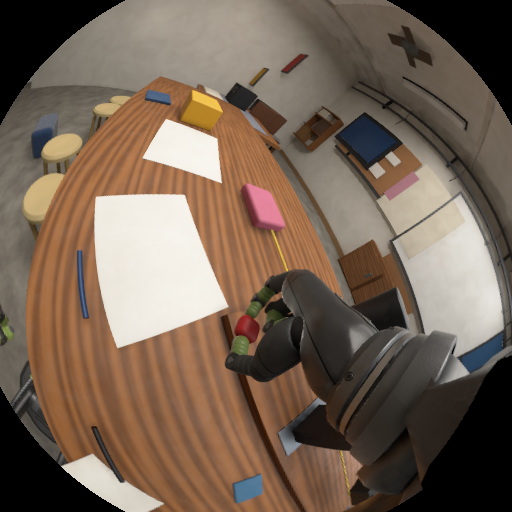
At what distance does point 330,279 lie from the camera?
986 mm

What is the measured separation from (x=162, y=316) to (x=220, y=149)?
0.983m

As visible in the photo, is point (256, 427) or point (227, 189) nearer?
point (256, 427)

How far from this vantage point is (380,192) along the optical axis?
9.262 ft

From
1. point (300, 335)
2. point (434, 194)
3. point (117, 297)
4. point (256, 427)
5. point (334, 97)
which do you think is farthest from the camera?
point (334, 97)

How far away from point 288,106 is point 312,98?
807mm

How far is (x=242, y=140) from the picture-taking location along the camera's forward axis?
1244mm

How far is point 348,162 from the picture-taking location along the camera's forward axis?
11.260 feet

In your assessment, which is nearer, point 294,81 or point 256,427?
point 256,427

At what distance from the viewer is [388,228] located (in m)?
2.825

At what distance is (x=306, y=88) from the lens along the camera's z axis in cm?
301.4

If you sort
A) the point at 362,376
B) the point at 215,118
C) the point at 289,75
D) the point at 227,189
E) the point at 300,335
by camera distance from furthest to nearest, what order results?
the point at 289,75 > the point at 215,118 > the point at 227,189 > the point at 300,335 > the point at 362,376

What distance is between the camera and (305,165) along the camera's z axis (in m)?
4.403

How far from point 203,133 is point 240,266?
0.936 m

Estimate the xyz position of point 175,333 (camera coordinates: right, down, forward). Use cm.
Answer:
(-19.0, 18.3, 35.1)

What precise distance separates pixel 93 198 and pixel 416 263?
13.329 ft

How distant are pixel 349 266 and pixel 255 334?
3532 millimetres

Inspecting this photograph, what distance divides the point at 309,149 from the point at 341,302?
5.237 metres

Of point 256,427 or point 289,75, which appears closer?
point 256,427

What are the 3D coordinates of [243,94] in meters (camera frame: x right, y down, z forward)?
(-0.213, -2.751, 2.034)

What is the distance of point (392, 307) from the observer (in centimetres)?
23.9

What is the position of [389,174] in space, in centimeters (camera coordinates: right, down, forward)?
(283.4, -173.0, 261.7)

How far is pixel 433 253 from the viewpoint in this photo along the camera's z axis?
2018 mm
